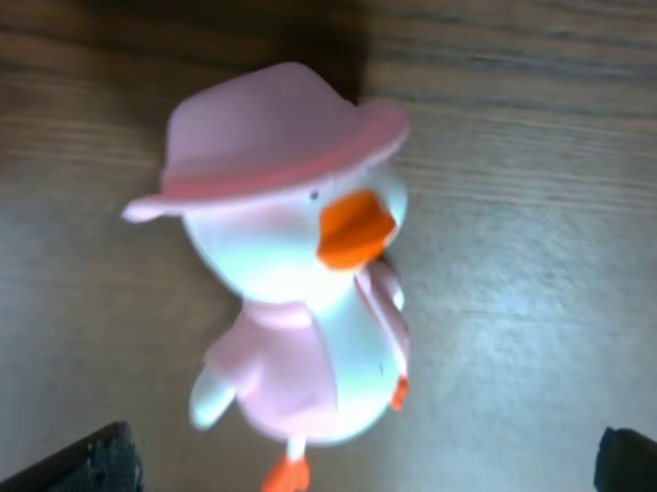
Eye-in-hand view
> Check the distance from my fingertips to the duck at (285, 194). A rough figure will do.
The gap is 5 centimeters.
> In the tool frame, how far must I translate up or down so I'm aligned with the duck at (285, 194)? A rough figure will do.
It's 4 centimeters up.
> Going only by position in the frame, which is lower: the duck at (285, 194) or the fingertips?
In the frame, the fingertips appear lower than the duck at (285, 194).
